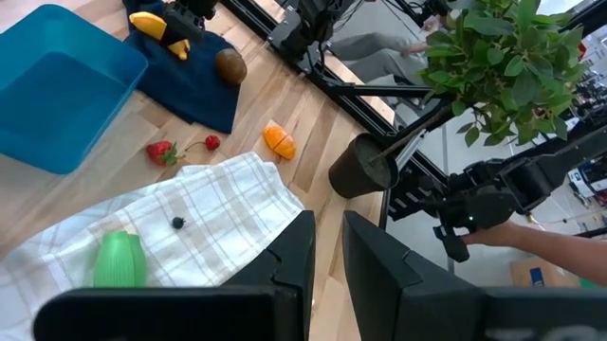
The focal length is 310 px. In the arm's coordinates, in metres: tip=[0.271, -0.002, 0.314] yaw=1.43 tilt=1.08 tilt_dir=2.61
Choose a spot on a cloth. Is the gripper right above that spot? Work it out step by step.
Cloth: pixel (237, 205)
Going straight down, the gripper lands at: (139, 331)
Offset right in the image ~ 0.084 m
Offset up in the image ~ 0.174 m
Image right, in the arm's axes = (cos(yaw), sin(yaw)) = (cos(1.43), sin(1.43)) = (0.140, 0.990)
Image up, in the arm's axes = (-sin(yaw), cos(yaw)) = (-0.990, 0.140)
Move = offset right * image right + offset up * image up = 0.084 * (0.140, 0.990) + 0.174 * (-0.990, 0.140) = (-0.161, 0.108) m
New position = tip + move = (0.271, -0.002) + (-0.161, 0.108) = (0.110, 0.106) m
Distance to move = sqrt((-0.161)**2 + 0.108**2) = 0.194 m
Lined up (within 0.02 m)? 0.194 >= 0.02, so no
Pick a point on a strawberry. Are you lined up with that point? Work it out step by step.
Strawberry: pixel (161, 151)
Going straight down, the gripper lands at: (139, 331)
Offset right in the image ~ -0.037 m (as if seen from straight overhead; perspective puts the point's pixel right of the landing spot)
Offset up in the image ~ 0.213 m
Image right, in the arm's axes = (cos(yaw), sin(yaw)) = (cos(1.43), sin(1.43)) = (0.140, 0.990)
Image up, in the arm's axes = (-sin(yaw), cos(yaw)) = (-0.990, 0.140)
Move = offset right * image right + offset up * image up = -0.037 * (0.140, 0.990) + 0.213 * (-0.990, 0.140) = (-0.216, -0.007) m
New position = tip + move = (0.271, -0.002) + (-0.216, -0.007) = (0.055, -0.009) m
Distance to move = sqrt((-0.216)**2 + (-0.007)**2) = 0.216 m
Lined up (within 0.02 m)? 0.216 >= 0.02, so no
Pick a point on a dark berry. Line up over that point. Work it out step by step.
Dark berry: pixel (177, 223)
Going straight down, the gripper lands at: (139, 331)
Offset right in the image ~ 0.006 m
Offset up in the image ~ 0.118 m
Image right, in the arm's axes = (cos(yaw), sin(yaw)) = (cos(1.43), sin(1.43)) = (0.140, 0.990)
Image up, in the arm's axes = (-sin(yaw), cos(yaw)) = (-0.990, 0.140)
Move = offset right * image right + offset up * image up = 0.006 * (0.140, 0.990) + 0.118 * (-0.990, 0.140) = (-0.116, 0.022) m
New position = tip + move = (0.271, -0.002) + (-0.116, 0.022) = (0.155, 0.020) m
Distance to move = sqrt((-0.116)**2 + 0.022**2) = 0.118 m
Lined up already (within 0.02 m)? 0.118 >= 0.02, so no
